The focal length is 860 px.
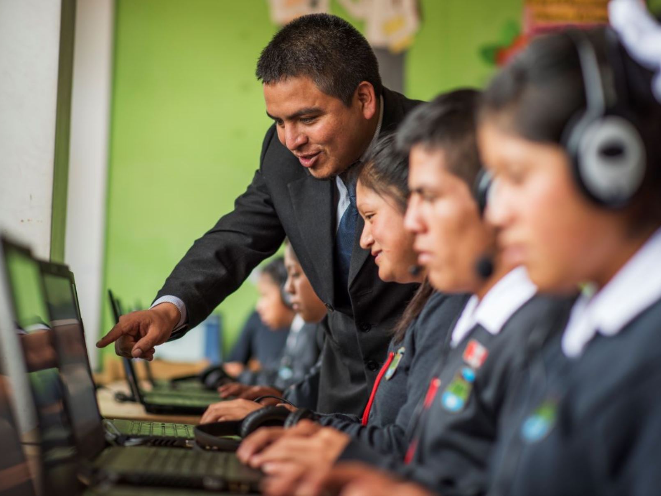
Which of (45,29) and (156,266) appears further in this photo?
(156,266)

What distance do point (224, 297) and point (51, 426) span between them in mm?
970

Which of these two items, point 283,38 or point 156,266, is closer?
point 283,38

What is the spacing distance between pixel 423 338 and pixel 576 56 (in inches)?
26.3

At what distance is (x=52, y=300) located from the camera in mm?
1404

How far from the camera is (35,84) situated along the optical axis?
2.25 meters

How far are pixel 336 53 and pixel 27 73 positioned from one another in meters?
0.84

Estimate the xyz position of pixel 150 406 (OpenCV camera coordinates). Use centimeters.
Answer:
(-54, 47, 255)

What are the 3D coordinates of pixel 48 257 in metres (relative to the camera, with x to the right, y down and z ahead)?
(-0.76, 0.03, 2.29)

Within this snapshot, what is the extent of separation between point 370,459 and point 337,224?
42.2 inches

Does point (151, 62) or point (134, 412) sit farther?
point (151, 62)

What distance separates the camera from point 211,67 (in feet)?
15.5

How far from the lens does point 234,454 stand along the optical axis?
1.26 m

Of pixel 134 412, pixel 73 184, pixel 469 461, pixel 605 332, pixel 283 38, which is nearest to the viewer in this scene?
pixel 605 332

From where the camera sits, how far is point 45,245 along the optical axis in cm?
229

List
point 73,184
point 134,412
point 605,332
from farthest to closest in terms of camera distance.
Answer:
point 73,184
point 134,412
point 605,332

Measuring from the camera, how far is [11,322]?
1201mm

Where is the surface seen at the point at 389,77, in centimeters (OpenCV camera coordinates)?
(33, -96, 481)

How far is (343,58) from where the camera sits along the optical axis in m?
2.01

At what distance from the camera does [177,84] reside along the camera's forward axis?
15.4 feet

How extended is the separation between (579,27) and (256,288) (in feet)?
13.4

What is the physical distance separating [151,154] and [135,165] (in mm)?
107

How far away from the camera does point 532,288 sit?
1.10 metres
